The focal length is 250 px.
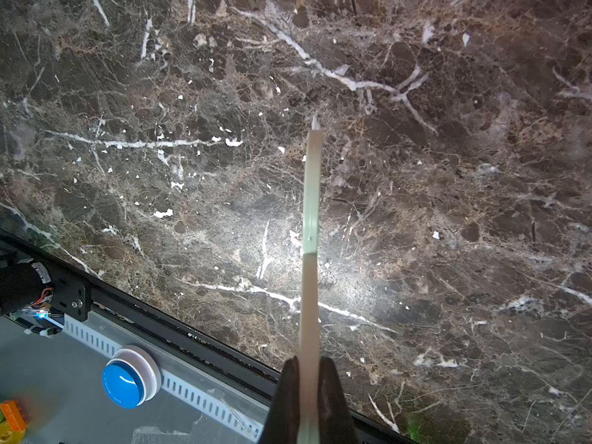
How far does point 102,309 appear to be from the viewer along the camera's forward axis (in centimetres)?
41.0

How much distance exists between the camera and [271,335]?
320 mm

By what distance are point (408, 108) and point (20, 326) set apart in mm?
692

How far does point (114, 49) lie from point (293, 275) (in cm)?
32.8

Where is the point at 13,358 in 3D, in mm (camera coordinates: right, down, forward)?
(-563, 255, 512)

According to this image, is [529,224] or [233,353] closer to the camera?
[529,224]

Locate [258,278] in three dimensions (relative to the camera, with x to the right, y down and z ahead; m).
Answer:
(-0.046, 0.066, 0.310)

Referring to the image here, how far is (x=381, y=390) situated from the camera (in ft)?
0.941

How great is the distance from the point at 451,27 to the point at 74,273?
0.565 m

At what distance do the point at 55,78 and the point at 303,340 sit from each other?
46.0 centimetres

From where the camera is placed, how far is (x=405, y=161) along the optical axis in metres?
0.236

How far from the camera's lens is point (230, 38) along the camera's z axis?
266 mm

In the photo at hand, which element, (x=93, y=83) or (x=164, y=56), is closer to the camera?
(x=164, y=56)

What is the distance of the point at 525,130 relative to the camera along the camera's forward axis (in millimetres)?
204

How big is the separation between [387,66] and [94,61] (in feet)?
1.134

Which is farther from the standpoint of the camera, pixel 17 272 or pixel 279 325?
pixel 17 272

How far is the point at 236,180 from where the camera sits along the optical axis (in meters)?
0.294

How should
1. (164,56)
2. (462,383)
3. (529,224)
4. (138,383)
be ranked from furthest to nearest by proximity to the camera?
(138,383) > (164,56) > (462,383) > (529,224)

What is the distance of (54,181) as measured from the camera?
15.05 inches

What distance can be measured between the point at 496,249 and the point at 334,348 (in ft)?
0.646

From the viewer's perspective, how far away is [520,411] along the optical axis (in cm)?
24.3

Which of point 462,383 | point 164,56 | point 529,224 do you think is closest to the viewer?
point 529,224

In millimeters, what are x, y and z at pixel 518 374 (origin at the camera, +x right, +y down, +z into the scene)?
(225, 144, 238)
